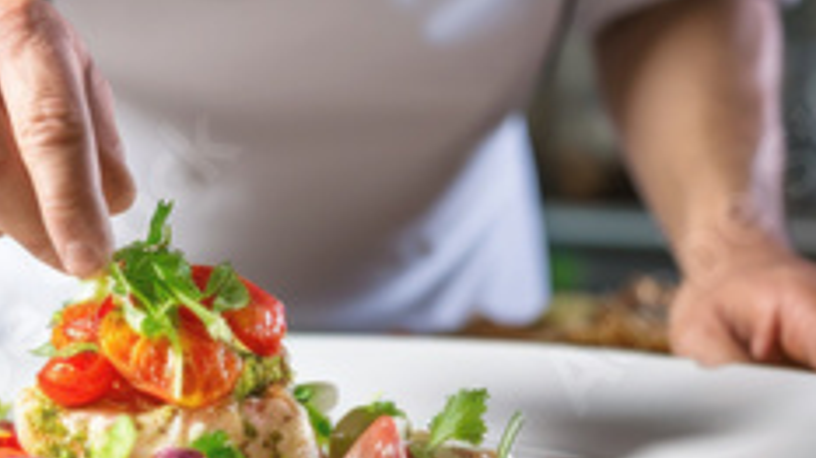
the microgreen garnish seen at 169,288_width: 1.8 inches
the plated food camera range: 29.4 inches
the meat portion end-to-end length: 3.5 inches
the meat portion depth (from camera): 29.4 inches
